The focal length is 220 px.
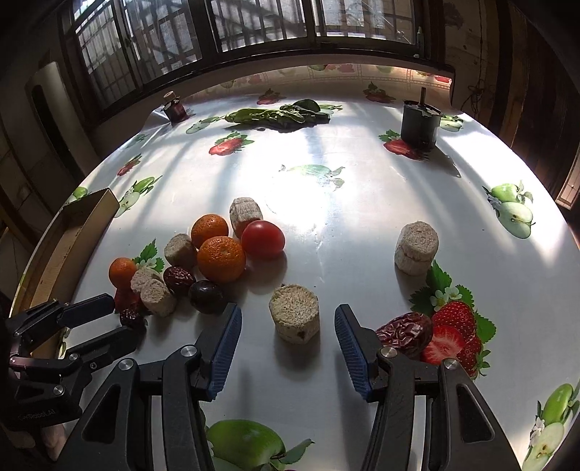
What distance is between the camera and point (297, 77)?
1.435 feet

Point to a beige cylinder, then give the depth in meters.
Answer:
(294, 317), 0.119 meters

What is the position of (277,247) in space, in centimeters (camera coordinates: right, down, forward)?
(-0.7, -0.2, 16.2)

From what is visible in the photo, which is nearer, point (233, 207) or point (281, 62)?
point (233, 207)

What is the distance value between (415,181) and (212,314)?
24.0 centimetres

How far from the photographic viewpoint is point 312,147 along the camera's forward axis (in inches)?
10.79

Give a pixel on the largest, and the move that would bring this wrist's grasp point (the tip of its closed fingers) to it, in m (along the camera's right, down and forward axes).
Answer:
(221, 258), offset (-0.046, -0.031, 0.019)

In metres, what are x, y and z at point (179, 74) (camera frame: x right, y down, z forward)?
(-0.699, -1.144, 0.984)

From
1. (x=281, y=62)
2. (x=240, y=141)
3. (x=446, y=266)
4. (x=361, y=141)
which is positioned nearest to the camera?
(x=446, y=266)

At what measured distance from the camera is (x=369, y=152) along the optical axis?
25.2cm

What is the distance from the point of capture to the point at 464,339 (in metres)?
0.108

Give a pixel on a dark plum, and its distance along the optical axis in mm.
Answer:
(205,296), 138 mm

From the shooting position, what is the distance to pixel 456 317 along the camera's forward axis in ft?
0.389

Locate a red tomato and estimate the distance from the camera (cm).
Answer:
(263, 238), 15.8 cm

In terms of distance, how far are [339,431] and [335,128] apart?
0.366 meters

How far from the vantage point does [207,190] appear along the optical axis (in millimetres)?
245

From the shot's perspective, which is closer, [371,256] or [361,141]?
[371,256]

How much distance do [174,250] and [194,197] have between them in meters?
0.099

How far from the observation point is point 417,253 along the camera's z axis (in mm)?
126

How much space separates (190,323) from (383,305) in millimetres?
138

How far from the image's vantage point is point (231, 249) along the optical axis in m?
0.153
